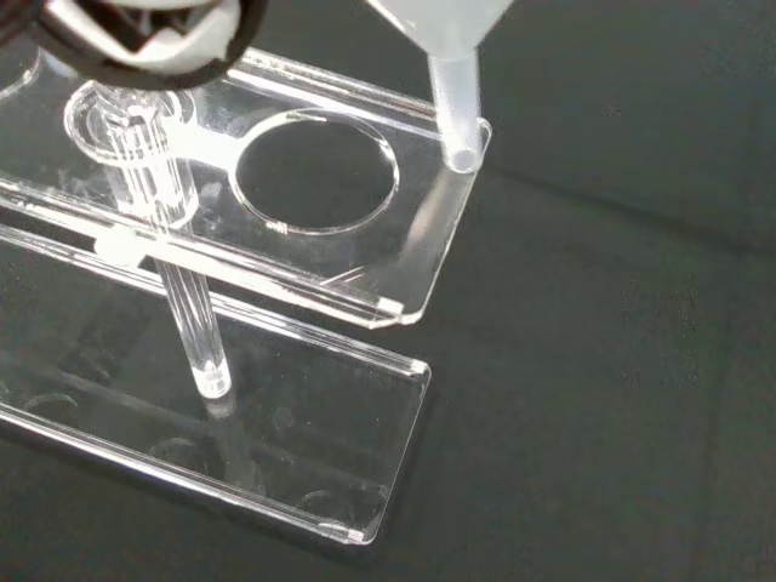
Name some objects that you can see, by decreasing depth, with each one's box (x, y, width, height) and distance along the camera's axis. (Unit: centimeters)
- clear acrylic rack: [0, 39, 477, 505], 21.3 cm
- clear test tube: [92, 86, 140, 313], 20.6 cm

